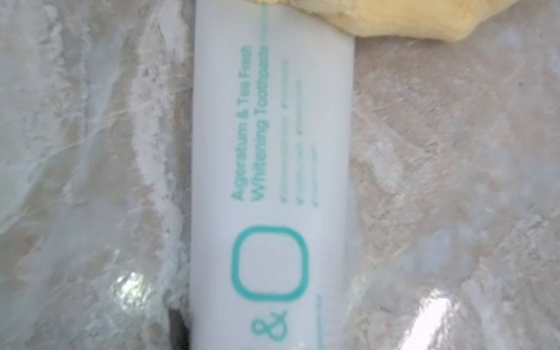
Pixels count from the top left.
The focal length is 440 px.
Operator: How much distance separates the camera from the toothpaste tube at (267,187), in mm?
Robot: 95 mm
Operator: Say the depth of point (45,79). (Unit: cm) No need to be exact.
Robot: 11 cm
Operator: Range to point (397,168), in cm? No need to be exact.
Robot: 12 cm
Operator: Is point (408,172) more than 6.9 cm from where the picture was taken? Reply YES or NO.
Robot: YES
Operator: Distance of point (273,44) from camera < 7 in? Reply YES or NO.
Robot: YES
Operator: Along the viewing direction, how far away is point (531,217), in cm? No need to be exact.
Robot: 13 cm
